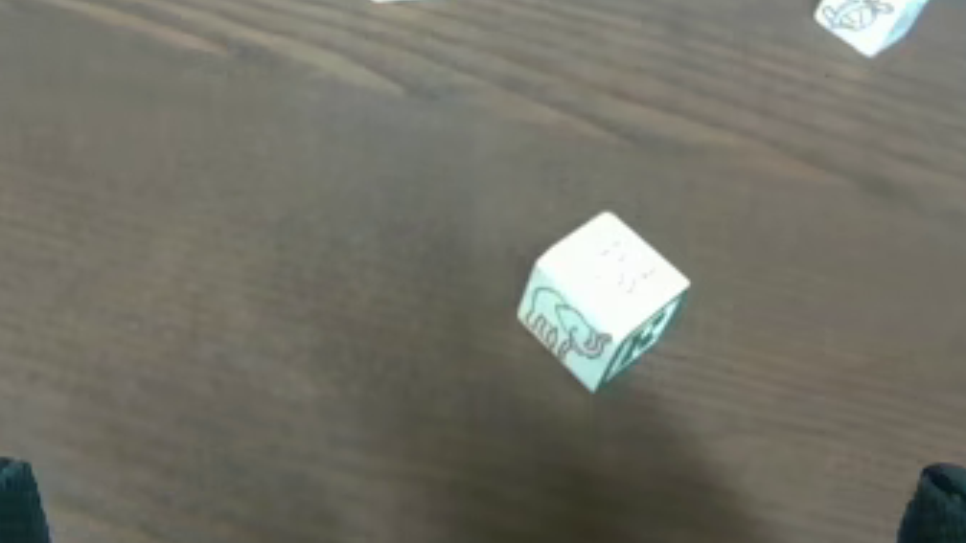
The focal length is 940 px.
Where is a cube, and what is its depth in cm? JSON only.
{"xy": [602, 300], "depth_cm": 23.4}
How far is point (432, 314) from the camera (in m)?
0.259
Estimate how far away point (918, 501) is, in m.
0.092
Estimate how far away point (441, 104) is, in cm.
31.4
